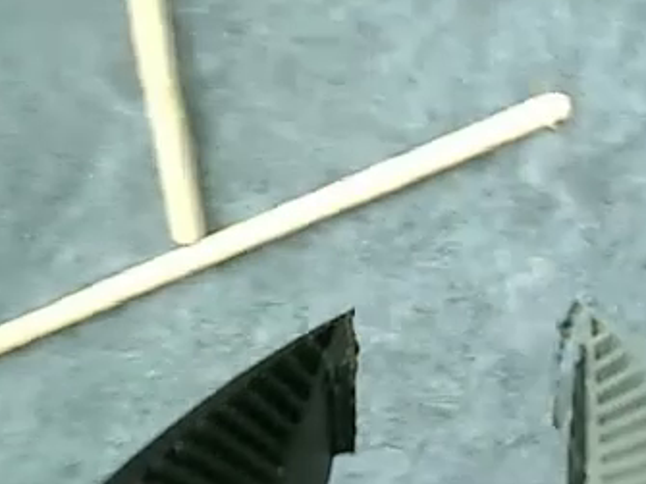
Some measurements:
The long chopstick at (x=211, y=249) appears at a camera distance of 0.183 m.
The spot at (x=456, y=182) appears at a camera distance of 0.176 m.
The spot at (x=141, y=157) and the long chopstick at (x=211, y=249) are 0.024 m apart.
The distance from the camera to the spot at (x=141, y=157) is 0.174 m.
Behind the spot at (x=22, y=83), at a greater camera distance, sits the spot at (x=188, y=390), by 0.030 m.
